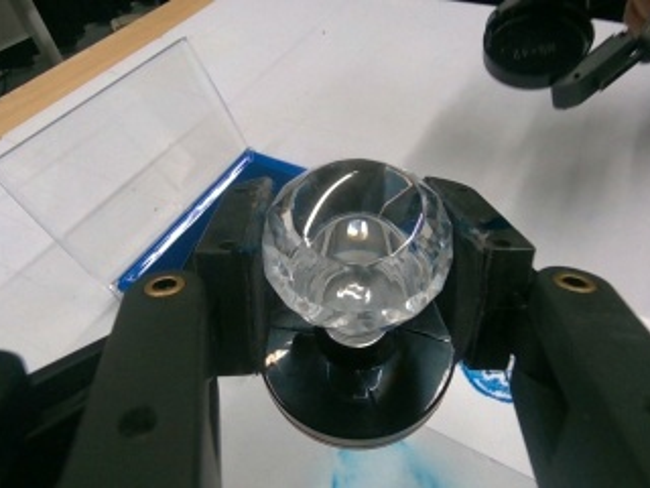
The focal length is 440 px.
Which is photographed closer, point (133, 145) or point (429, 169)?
point (133, 145)

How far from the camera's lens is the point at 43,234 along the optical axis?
0.963 feet

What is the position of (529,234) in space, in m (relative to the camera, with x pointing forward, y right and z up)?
(0.276, 0.128, 0.006)

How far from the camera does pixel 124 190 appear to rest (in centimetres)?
26.3

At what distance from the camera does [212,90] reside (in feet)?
0.96

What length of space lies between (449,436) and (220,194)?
0.20m

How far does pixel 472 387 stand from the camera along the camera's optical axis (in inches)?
8.47

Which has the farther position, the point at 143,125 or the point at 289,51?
the point at 289,51

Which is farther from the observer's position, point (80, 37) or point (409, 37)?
point (80, 37)

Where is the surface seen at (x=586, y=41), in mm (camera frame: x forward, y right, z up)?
(226, 135, 104)

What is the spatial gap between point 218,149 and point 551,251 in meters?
0.23

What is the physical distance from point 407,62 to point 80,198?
0.32 meters

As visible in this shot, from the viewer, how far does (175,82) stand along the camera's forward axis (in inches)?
10.67

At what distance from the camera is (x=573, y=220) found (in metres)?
0.28

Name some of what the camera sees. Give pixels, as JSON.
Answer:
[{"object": "stamp", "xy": [356, 253]}]

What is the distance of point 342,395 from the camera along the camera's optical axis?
0.10 metres

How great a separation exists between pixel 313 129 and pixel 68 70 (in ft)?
1.02

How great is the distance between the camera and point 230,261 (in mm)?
77
